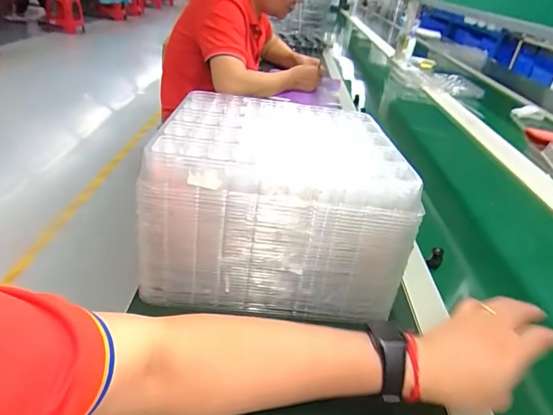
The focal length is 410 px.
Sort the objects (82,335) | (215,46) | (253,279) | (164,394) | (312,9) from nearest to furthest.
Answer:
(82,335)
(164,394)
(253,279)
(215,46)
(312,9)

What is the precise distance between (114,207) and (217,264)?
4.839 ft

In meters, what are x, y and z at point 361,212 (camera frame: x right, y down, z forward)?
(0.076, 0.005, 0.369)

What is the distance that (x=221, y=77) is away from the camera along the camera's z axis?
109.1 centimetres

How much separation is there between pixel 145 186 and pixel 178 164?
34 millimetres

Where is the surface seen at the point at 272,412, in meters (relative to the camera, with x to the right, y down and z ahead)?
(-0.003, 0.161, 0.323)

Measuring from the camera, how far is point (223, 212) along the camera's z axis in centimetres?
36.6

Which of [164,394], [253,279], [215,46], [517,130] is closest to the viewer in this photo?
[164,394]

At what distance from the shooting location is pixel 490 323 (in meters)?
0.345

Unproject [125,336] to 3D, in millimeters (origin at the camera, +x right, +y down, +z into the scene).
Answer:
(-105, 90, 286)

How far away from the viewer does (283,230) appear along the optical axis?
0.379 metres

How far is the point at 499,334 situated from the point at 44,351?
1.075ft

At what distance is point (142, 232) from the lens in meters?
0.384

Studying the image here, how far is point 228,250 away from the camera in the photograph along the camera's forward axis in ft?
1.265

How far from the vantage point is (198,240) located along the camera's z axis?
1.240ft

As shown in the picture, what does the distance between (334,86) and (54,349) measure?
4.268 feet

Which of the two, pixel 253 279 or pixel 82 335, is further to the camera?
pixel 253 279

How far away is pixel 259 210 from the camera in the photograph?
368 millimetres

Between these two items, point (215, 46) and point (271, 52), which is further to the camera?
point (271, 52)

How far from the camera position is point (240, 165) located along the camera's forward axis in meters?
0.358

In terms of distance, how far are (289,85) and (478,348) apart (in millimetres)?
987

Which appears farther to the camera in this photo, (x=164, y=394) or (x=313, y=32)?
(x=313, y=32)

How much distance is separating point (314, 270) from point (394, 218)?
9.1cm
